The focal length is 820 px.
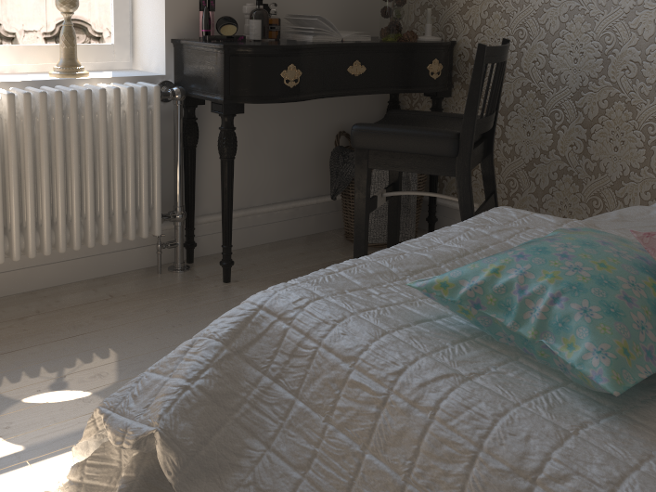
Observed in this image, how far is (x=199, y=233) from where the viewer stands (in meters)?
3.12

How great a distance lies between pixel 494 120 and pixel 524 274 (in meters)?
1.75

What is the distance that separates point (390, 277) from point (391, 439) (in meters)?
0.38

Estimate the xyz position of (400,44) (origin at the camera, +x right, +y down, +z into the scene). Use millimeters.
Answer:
(272, -754, 3002)

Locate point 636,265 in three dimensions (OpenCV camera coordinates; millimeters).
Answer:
(420, 26, 1124)

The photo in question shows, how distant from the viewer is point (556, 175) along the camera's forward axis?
9.83 ft

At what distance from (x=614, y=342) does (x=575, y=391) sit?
0.09m

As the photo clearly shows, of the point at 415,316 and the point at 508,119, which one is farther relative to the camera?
the point at 508,119

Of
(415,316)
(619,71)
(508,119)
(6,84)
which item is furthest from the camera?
(508,119)

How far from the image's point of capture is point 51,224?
8.71ft

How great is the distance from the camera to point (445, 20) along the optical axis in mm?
3272

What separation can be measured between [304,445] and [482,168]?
5.99 ft

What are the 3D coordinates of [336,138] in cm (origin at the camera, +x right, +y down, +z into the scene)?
(3, -44, 337)

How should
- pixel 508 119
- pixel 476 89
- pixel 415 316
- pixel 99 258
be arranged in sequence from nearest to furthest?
pixel 415 316 < pixel 476 89 < pixel 99 258 < pixel 508 119

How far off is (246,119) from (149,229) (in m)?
0.59

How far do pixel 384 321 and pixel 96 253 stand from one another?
1867 mm

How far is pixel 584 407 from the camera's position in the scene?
3.31ft

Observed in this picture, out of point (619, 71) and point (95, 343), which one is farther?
point (619, 71)

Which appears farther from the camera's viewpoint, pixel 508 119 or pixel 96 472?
pixel 508 119

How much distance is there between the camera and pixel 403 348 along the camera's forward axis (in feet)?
3.81

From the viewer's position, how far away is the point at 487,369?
3.62 feet

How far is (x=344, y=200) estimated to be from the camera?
3.35 metres

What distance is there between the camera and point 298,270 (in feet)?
9.91
